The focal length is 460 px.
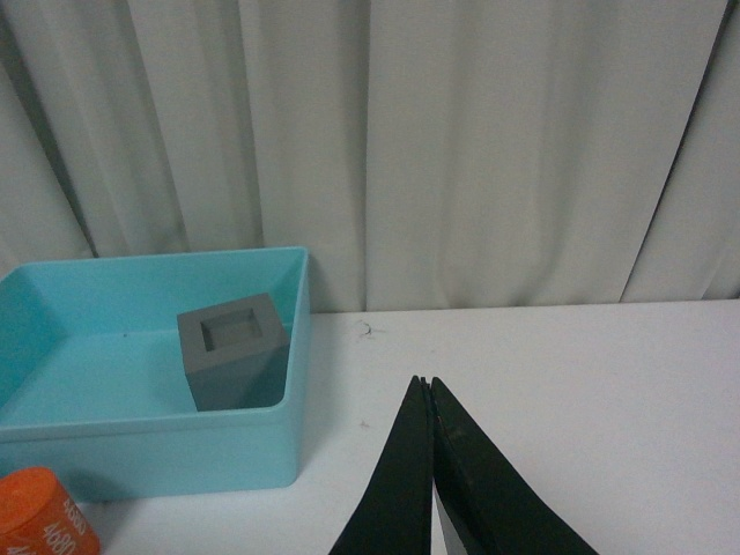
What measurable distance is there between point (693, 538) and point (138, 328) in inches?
22.72

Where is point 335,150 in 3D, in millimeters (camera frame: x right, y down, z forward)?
(-35, -132, 458)

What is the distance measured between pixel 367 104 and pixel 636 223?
326 millimetres

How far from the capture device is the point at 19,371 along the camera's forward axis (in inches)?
18.84

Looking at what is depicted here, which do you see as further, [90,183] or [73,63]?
[90,183]

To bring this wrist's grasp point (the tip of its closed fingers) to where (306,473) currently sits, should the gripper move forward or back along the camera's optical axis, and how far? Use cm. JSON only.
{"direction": "forward", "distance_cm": 29.0}

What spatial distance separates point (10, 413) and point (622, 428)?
0.59 m

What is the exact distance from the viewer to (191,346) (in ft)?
1.32

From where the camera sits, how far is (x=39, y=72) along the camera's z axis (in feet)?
1.40

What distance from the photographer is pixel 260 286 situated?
528mm

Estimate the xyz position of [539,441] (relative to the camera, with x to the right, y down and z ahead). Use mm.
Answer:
(153, 144, 417)

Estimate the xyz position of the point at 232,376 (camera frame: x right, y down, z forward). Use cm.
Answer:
(-11.8, 8.0, 39.4)

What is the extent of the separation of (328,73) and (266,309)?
22.7 cm

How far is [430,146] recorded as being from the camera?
44.8cm

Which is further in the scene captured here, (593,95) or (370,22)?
(593,95)

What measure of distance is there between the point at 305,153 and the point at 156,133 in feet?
0.50

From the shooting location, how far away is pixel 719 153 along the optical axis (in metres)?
0.45

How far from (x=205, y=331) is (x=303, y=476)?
6.30 inches

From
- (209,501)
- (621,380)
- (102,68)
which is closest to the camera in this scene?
(209,501)

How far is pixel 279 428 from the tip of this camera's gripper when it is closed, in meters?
0.26

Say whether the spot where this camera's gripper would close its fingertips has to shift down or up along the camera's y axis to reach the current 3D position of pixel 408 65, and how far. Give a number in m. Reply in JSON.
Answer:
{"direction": "up", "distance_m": 0.214}

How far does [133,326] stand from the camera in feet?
1.80

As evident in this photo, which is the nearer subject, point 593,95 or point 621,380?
point 593,95

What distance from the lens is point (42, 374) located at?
1.638 ft

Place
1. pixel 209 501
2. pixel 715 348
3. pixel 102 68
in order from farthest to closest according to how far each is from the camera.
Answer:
pixel 715 348, pixel 102 68, pixel 209 501

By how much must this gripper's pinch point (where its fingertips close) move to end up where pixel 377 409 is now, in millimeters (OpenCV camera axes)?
(-1, 101, 348)

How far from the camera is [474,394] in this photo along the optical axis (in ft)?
1.52
